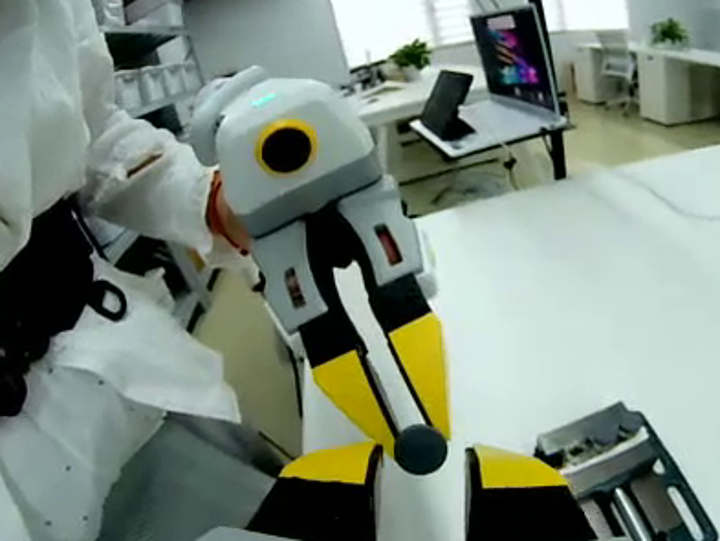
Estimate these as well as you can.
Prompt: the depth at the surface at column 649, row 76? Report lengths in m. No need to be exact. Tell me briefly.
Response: From the lens, the surface at column 649, row 76 is about 2.38 m away.

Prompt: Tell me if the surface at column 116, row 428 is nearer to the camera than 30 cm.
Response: yes

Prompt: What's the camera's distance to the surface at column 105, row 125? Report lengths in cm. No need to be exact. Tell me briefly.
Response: The surface at column 105, row 125 sits 29 cm from the camera.

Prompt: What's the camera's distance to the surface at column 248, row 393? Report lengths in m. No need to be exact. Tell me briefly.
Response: The estimated depth of the surface at column 248, row 393 from the camera is 1.50 m.

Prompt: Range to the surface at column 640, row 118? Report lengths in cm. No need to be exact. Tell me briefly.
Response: The depth of the surface at column 640, row 118 is 276 cm.

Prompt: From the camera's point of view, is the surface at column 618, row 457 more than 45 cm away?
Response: no

